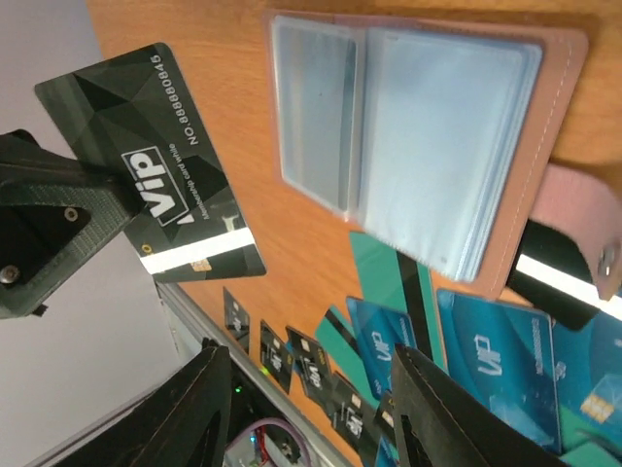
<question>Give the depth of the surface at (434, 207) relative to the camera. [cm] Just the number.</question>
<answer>16.1</answer>
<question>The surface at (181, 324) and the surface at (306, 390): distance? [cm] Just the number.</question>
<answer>37.4</answer>
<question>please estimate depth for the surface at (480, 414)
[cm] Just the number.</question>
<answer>6.0</answer>
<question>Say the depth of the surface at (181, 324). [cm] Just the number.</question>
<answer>67.5</answer>
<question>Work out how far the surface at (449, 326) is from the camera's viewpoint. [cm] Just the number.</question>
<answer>19.5</answer>
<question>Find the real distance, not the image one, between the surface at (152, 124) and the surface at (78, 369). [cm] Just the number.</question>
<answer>72.8</answer>
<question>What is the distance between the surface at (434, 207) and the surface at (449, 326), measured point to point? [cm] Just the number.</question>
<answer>7.0</answer>
